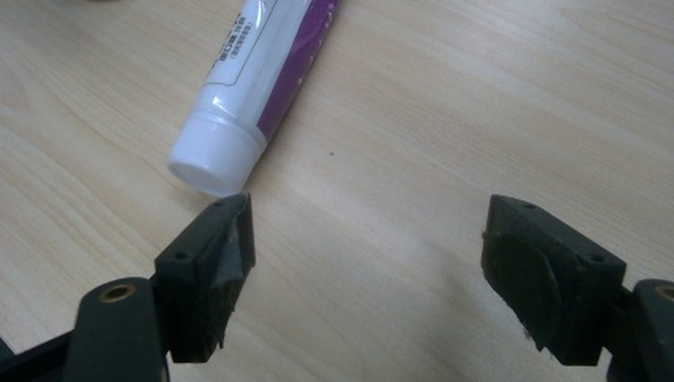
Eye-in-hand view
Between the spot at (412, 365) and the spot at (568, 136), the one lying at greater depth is the spot at (568, 136).
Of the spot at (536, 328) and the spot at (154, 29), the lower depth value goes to the spot at (536, 328).
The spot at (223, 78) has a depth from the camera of 4.9 in.
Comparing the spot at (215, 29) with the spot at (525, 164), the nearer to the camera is the spot at (525, 164).
